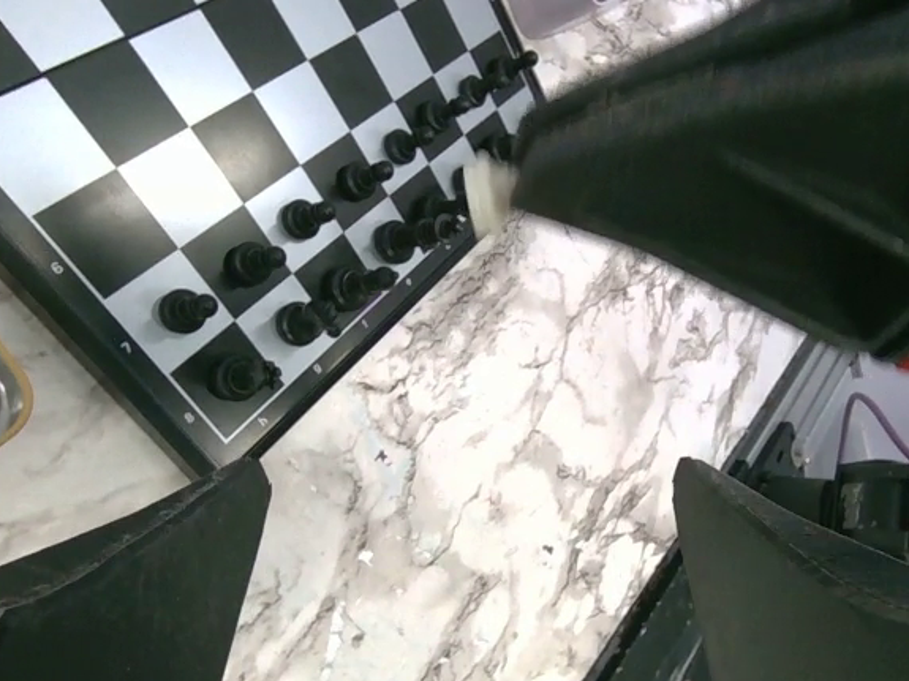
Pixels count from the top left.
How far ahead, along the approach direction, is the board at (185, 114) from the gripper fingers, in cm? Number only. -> 15.2
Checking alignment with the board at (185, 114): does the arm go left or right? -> left
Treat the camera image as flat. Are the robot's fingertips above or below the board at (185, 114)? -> below
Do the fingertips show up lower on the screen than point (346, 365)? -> yes
